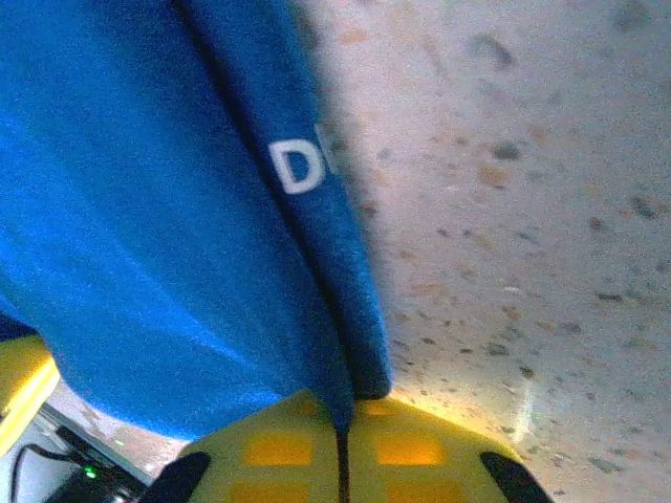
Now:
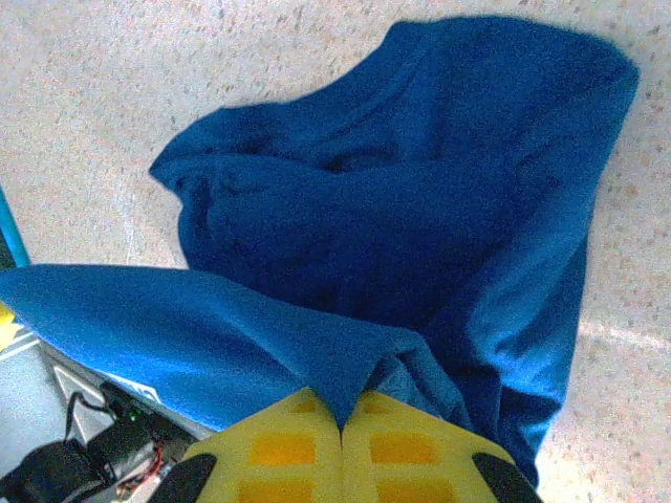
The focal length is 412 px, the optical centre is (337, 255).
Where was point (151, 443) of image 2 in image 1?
[119, 498]
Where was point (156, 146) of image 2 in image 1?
out of view
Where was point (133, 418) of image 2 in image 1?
[92, 474]
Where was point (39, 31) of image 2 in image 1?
out of view
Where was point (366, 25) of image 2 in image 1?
out of view
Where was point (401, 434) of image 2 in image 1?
on the gripper
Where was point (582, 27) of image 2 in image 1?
out of view
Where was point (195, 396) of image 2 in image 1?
moved
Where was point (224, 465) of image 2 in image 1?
on the gripper
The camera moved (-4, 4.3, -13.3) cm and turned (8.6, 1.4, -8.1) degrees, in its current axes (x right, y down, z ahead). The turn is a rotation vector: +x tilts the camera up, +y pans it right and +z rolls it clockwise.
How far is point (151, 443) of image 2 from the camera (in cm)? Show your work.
Match in image 1: (119, 498)
Lens distortion: small
Without the rotation = (119, 498) rotated by (-8.6, -1.4, 8.1) degrees = (41, 555)
Parallax in y = 555 - 443 = 112 px
Pixels from centre = 555 - 255 = 300 px
Depth = (focal length × move down - pixels from centre × move ahead) / parallax = (412 × 4.3 - 300 × (-13.3)) / 112 = (1771.6 - (-3990)) / 112 = 5761.6 / 112 = 51.4 cm
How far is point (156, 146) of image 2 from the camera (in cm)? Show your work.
Match in image 1: out of view, so can't triangulate
Depth ≈ 30.7 cm
